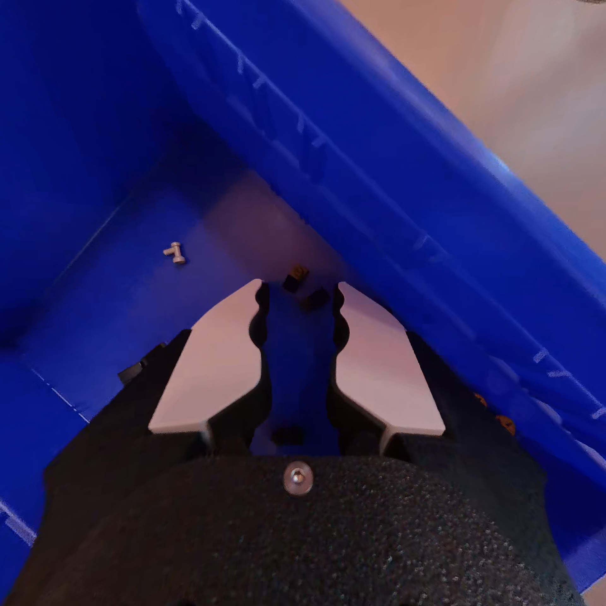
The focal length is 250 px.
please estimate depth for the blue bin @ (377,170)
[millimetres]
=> 65 millimetres
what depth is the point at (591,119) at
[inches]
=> 5.3 inches
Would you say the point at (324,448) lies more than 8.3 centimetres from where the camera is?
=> yes
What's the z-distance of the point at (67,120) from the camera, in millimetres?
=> 105 millimetres
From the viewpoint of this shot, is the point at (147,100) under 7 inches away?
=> yes
